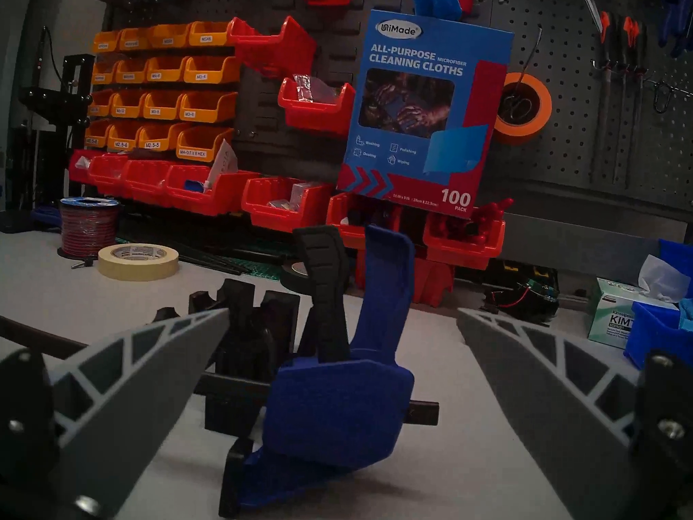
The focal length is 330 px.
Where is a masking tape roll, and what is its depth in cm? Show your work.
Pixel: (165, 265)
Edge pixels: (97, 262), (178, 262)
Size in pixels = 178 − 97 = 81 px
True size ≈ 11.1 cm
Depth = focal length × true size / size in pixels = 330 × 11.1 / 81 = 45.2 cm
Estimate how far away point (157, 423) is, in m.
0.07
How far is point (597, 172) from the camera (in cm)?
52.4
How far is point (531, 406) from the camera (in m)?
0.07
